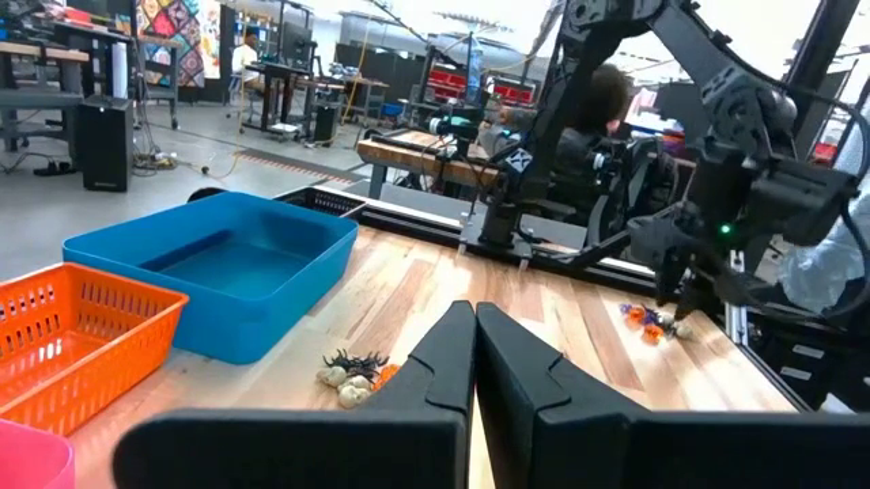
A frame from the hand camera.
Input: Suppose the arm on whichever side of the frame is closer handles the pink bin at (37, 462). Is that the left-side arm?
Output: Yes
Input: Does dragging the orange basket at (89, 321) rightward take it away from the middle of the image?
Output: No
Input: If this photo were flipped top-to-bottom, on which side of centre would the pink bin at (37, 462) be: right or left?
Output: Left
